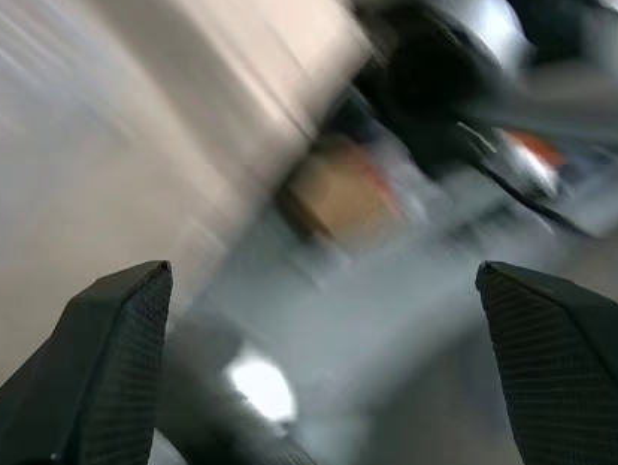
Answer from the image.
(1) Camera-to-surface at (106, 396) range, in m? Tell me briefly.
Solution: Roughly 0.07 metres.
(2) Guess how far the surface at (64, 340) is from the lens. Use m. Tell me briefly.
Solution: Roughly 0.07 metres.
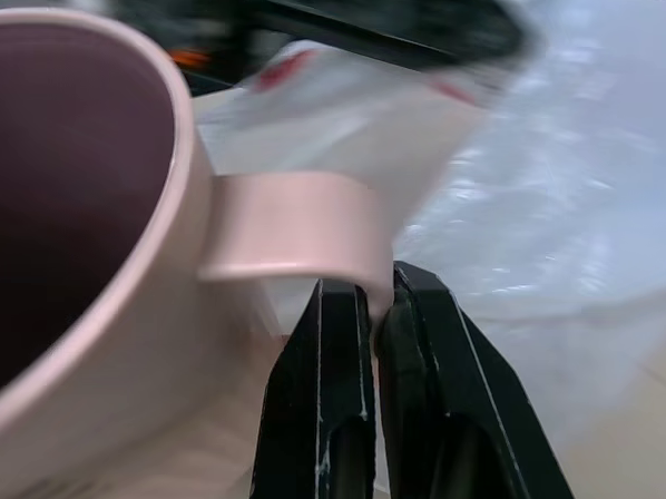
(3) Camera-to-surface at (88, 485) range, in m? Tell me briefly.
Solution: Roughly 0.07 metres.
(4) Guess how far the surface at (451, 332) is from the lens. Use m. Tell me briefly.
Solution: Roughly 0.07 metres.
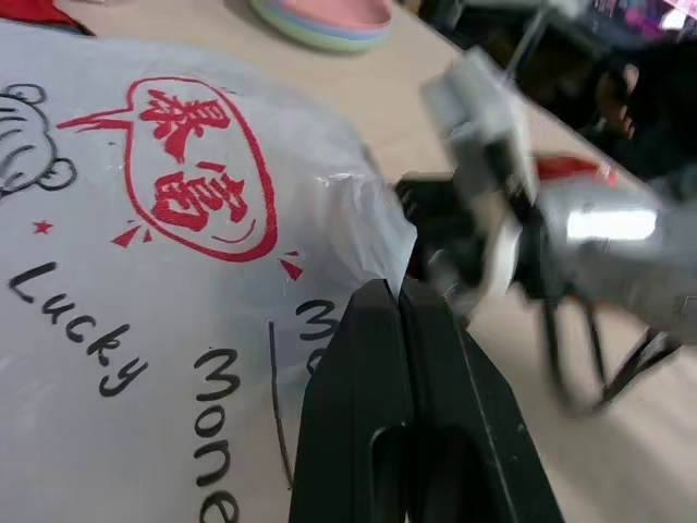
(5) Camera-to-surface at (637, 293) range, in m? Tell me briefly.
Solution: Roughly 0.20 metres.
(6) Guess how far the surface at (233, 216) is from the lens. Use m. Tell me briefly.
Solution: Roughly 0.13 metres.
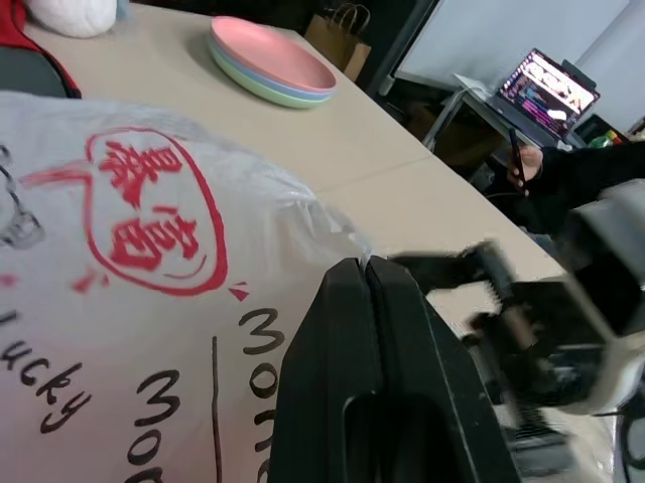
(7) Camera-to-surface at (397, 314) range, in m? Tell me briefly.
Solution: Roughly 0.07 metres.
(8) Guess how far the surface at (287, 219) is from the lens. Use m. Tell me briefly.
Solution: Roughly 0.13 metres.
